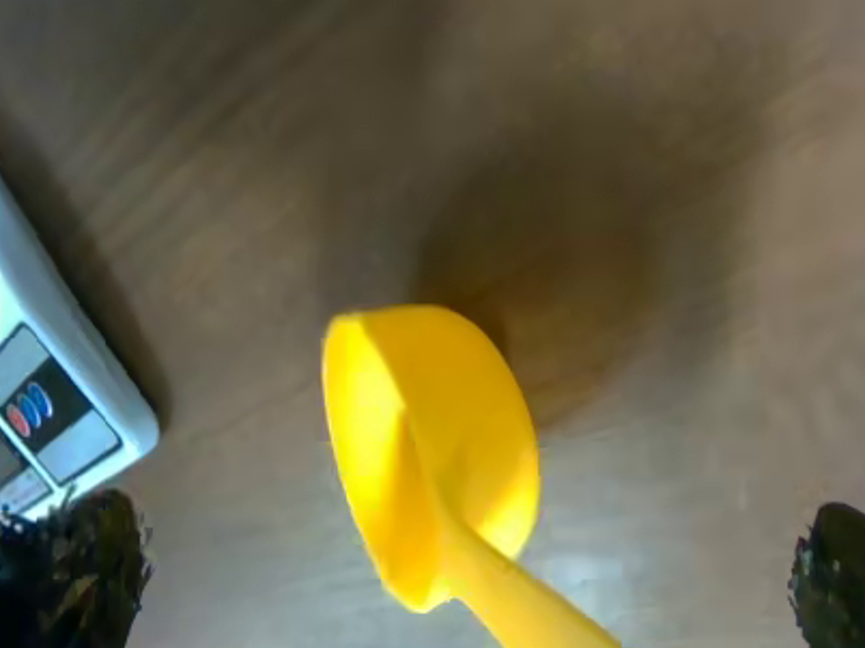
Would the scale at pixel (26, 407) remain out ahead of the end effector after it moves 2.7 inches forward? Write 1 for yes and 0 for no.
1
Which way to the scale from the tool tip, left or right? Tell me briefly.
Confirmed: left.
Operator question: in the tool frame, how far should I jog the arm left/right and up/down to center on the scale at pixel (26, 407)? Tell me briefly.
Move 6.9 inches left and 3.4 inches down.
